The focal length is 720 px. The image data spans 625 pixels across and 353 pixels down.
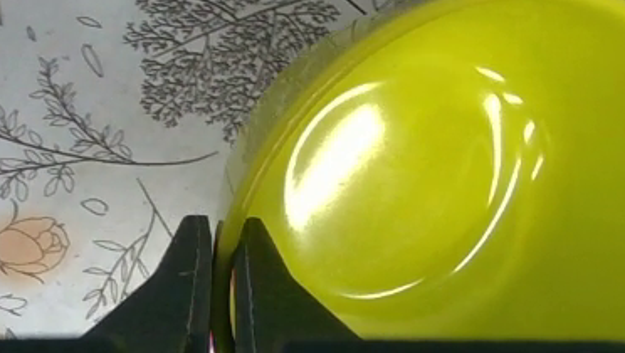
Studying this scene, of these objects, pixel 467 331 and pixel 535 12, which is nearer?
pixel 535 12

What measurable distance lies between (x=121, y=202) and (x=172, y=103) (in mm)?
30

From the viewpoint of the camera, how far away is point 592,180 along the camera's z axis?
181 millimetres

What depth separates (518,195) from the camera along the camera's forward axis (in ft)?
0.624

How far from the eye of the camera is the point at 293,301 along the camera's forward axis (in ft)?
0.319

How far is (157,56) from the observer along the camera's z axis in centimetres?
18.3

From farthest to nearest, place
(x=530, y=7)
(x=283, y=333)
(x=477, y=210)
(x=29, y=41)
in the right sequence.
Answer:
(x=477, y=210)
(x=29, y=41)
(x=530, y=7)
(x=283, y=333)

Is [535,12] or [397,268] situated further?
[397,268]

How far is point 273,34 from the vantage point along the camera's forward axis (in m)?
0.193

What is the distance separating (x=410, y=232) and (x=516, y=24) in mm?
58

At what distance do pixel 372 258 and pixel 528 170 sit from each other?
0.148 ft

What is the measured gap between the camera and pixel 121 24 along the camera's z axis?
0.177 metres

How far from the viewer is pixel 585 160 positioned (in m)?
0.180

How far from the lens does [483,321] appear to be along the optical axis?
19.1cm

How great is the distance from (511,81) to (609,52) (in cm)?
2.6

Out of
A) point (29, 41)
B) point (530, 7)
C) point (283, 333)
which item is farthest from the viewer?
point (29, 41)

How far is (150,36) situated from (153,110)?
19 mm

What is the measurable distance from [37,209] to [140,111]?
1.45 inches

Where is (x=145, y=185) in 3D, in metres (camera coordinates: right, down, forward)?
(-0.045, 0.002, 0.192)

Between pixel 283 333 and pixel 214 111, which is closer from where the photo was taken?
pixel 283 333

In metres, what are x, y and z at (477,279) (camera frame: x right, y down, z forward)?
(0.042, 0.026, 0.193)

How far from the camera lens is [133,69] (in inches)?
7.15

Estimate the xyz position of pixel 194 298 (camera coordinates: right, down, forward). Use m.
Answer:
(-0.016, 0.016, 0.097)
